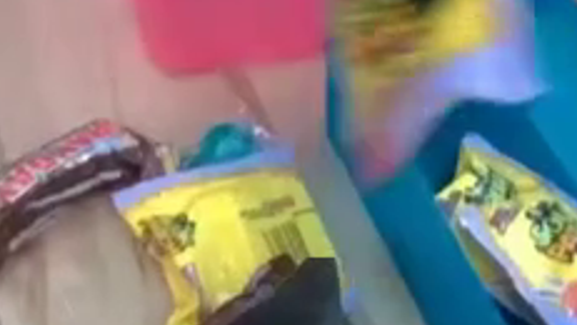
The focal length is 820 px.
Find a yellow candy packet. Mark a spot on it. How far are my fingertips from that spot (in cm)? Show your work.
Where the fingertips would meet: pixel (490, 303), depth ~ 10.9 cm
Yellow candy packet: pixel (223, 218), depth ~ 33.4 cm
Forward = object depth - fingertip depth = 33.4 - 10.9 = 22.5 cm
Right of the fingertips ~ -8.7 cm
Down from the fingertips ~ 0.4 cm
Straight-line distance = sqrt(forward**2 + right**2 + down**2) = sqrt(22.5**2 + (-8.7)**2 + 0.4**2) = 24.1 cm
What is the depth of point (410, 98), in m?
0.24
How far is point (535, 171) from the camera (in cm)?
40.8
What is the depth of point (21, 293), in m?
0.31
